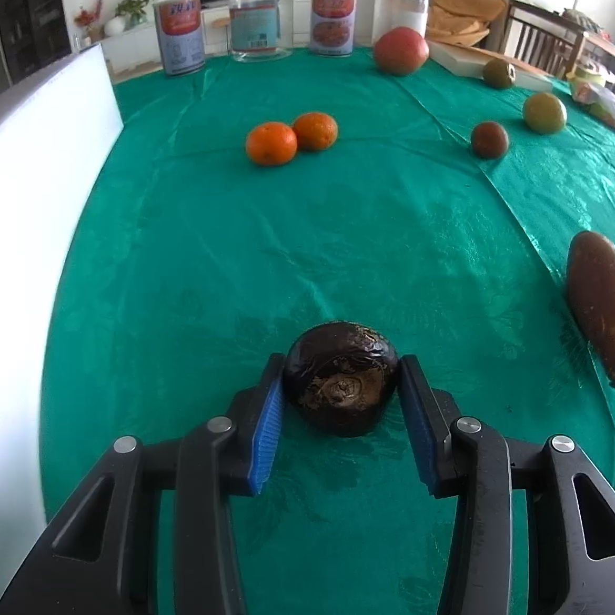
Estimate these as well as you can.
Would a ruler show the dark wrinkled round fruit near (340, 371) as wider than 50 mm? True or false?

false

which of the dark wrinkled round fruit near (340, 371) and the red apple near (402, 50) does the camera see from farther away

the red apple

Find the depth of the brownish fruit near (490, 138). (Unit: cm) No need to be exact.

roughly 22 cm

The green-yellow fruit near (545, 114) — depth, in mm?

roughly 262 mm

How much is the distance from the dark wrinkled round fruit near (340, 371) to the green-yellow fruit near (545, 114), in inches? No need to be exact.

roughly 13 in

